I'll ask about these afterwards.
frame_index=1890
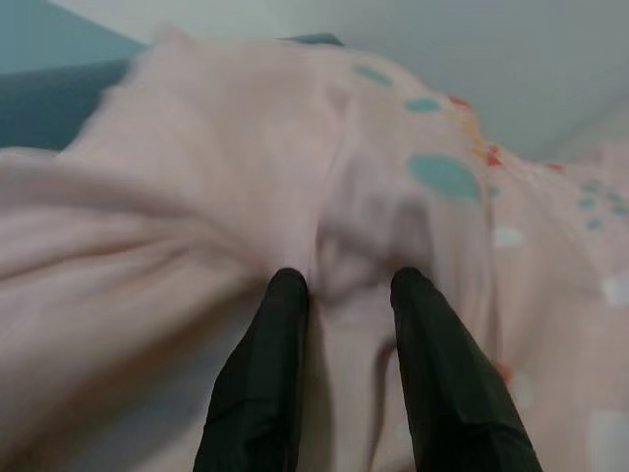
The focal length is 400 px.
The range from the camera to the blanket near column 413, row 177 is 10.4cm.
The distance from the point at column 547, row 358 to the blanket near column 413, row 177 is 6.5cm.
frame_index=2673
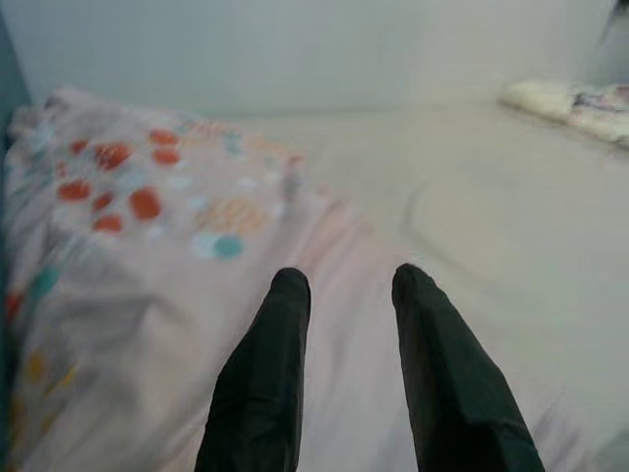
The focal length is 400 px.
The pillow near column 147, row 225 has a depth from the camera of 31.7cm.
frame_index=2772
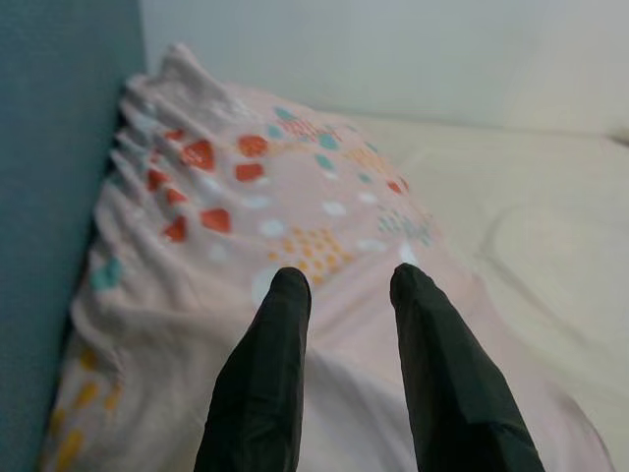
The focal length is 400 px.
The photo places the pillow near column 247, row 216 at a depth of 29.4cm.
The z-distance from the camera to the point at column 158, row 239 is 27.3cm.
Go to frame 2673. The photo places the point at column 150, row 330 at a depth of 24.2cm.
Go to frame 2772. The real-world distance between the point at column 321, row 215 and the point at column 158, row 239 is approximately 11.6cm.
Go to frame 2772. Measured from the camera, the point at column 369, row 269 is 26.5cm away.
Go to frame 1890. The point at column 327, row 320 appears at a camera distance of 10.4cm.
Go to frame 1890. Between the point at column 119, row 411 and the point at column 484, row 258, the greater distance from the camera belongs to the point at column 484, row 258.
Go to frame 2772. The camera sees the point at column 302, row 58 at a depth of 83.4cm.
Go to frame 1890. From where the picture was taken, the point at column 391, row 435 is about 8.8cm away.
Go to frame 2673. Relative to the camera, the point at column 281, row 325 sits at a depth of 7.6cm.
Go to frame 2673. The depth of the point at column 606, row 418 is 39.3cm.
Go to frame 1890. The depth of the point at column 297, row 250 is 10.7cm.
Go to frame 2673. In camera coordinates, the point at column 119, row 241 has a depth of 30.1cm.
